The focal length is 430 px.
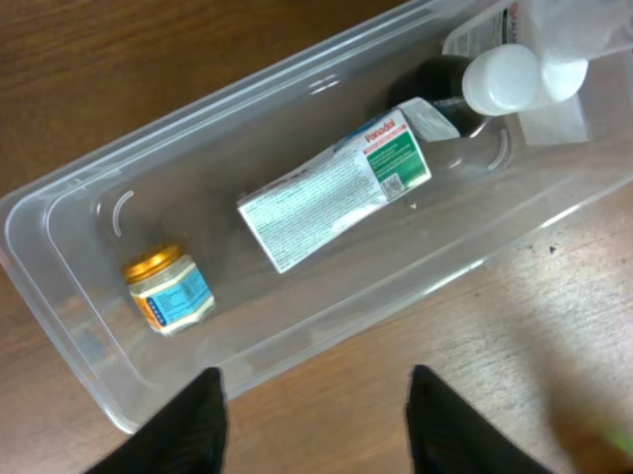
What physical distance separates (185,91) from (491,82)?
18.8 cm

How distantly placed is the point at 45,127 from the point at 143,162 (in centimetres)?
6.2

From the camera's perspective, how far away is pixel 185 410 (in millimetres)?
73

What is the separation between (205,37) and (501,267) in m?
0.276

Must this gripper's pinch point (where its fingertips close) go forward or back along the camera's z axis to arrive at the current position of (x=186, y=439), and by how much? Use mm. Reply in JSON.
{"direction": "back", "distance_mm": 26}

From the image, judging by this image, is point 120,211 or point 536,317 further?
point 536,317

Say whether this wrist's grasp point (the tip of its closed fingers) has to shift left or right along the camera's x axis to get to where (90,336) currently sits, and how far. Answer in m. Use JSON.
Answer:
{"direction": "left", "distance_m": 0.115}

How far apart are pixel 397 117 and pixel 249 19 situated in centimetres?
11.7

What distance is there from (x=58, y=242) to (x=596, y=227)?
38.8 cm

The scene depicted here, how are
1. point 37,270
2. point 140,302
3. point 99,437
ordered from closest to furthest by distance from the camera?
1. point 37,270
2. point 140,302
3. point 99,437

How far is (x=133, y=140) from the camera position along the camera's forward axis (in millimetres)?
189

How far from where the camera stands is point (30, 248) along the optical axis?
19.9 cm

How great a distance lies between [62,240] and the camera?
232 millimetres

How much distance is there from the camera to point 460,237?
0.330 meters

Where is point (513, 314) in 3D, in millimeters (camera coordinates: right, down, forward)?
(162, 63, 349)

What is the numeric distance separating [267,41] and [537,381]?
34.7 centimetres

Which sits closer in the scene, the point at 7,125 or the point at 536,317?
the point at 7,125

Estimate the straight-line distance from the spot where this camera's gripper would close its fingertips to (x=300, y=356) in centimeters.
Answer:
13.4

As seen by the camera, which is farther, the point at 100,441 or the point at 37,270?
the point at 100,441

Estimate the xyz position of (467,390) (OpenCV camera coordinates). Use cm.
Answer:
(12.6, 12.8, 35.3)

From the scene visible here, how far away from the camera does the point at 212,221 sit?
296mm

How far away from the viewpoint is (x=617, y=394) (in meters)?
0.381

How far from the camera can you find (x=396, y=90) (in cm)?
29.1

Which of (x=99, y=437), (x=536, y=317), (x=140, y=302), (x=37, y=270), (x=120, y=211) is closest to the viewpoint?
(x=37, y=270)

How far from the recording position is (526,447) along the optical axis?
0.373 meters

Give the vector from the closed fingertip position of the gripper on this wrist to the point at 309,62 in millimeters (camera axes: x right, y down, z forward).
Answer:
(-3, -119, 113)

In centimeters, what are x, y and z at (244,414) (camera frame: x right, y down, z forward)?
(-5.4, 13.4, 32.2)
